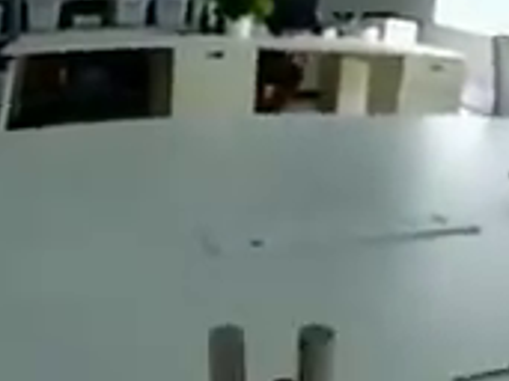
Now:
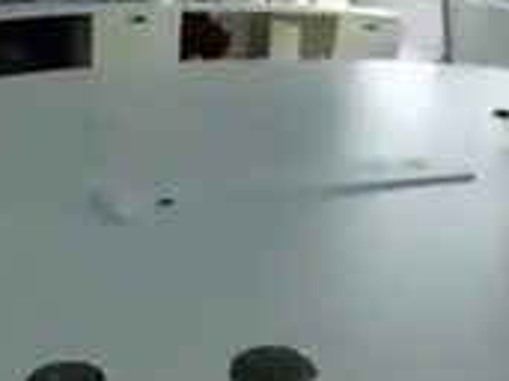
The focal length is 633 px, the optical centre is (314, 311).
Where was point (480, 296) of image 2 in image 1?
[456, 314]
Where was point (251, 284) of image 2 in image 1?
[309, 300]
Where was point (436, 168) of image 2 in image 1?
[452, 222]
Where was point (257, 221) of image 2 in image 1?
[316, 260]
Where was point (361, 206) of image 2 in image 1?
[389, 251]
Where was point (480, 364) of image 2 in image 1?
[444, 354]
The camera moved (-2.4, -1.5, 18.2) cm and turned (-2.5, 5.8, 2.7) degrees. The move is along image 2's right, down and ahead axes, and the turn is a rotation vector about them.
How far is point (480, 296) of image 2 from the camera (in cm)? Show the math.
Same point in image 1: (456, 314)
Lens distortion: small
Without the rotation = (456, 314) rotated by (2.5, -5.8, -2.7) degrees = (389, 281)
Disparity in x = 389 - 480 = -91 px
Pixels from centre = 389 - 314 = 75 px
Depth = (focal length × move right - pixels from centre × move ahead) / disparity = (633 × (-2.4) - 75 × 18.2) / (-91) = (-1519.2 - 1365) / (-91) = -2884.2 / (-91) = 31.7 cm
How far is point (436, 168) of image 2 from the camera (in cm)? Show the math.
Same point in image 1: (452, 222)
Lens distortion: small
Without the rotation = (452, 222) rotated by (2.5, -5.8, -2.7) degrees = (382, 190)
Disparity in x = 382 - 436 = -54 px
Pixels from centre = 382 - 314 = 68 px
Depth = (focal length × move right - pixels from centre × move ahead) / disparity = (633 × (-2.4) - 68 × 18.2) / (-54) = (-1519.2 - 1237.6) / (-54) = -2756.8 / (-54) = 51.1 cm
